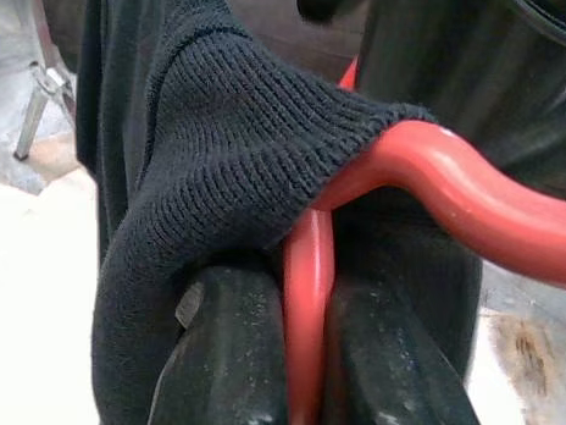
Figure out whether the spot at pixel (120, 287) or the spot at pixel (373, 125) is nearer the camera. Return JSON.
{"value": "spot at pixel (373, 125)"}
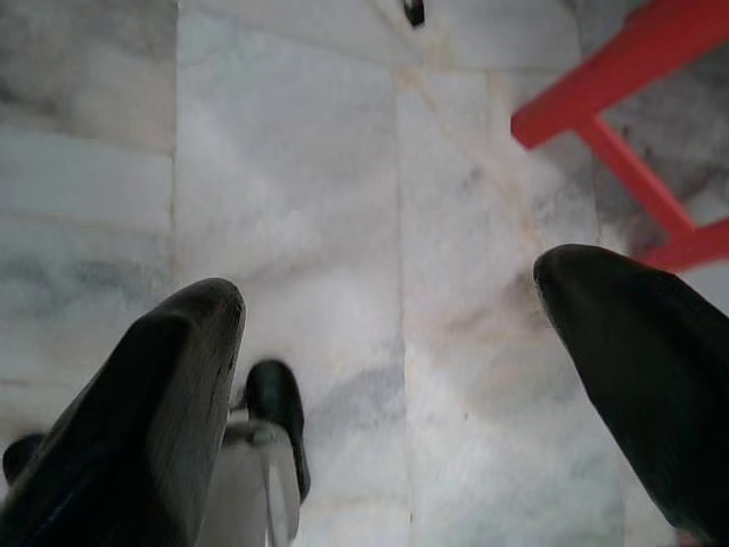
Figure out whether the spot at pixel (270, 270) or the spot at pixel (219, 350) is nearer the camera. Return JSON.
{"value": "spot at pixel (219, 350)"}
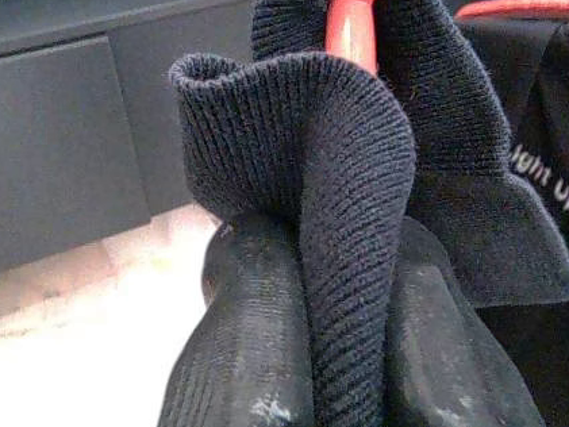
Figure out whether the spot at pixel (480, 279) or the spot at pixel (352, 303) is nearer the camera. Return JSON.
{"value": "spot at pixel (352, 303)"}
